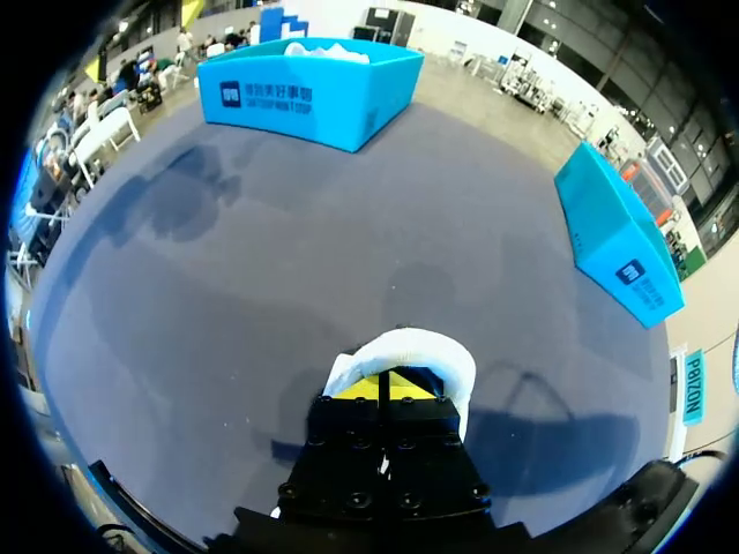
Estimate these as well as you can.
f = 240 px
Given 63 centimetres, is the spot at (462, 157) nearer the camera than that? Yes
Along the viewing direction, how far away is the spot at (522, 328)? 24.5 centimetres
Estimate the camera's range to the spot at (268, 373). 17.4 centimetres
